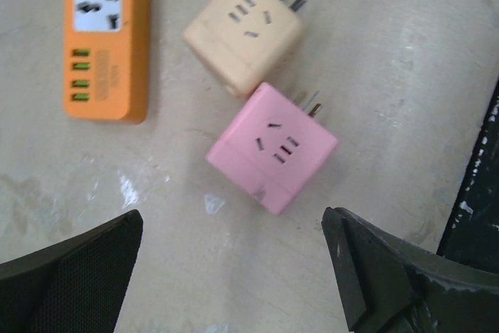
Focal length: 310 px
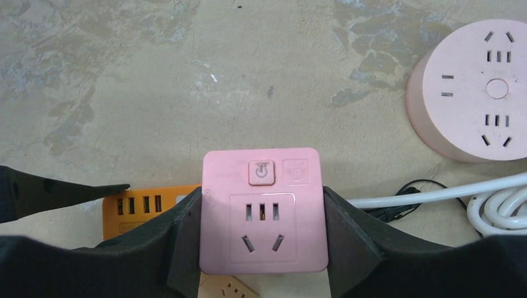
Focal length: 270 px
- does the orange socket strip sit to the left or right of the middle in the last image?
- left
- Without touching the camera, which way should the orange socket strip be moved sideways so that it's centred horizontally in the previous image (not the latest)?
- right
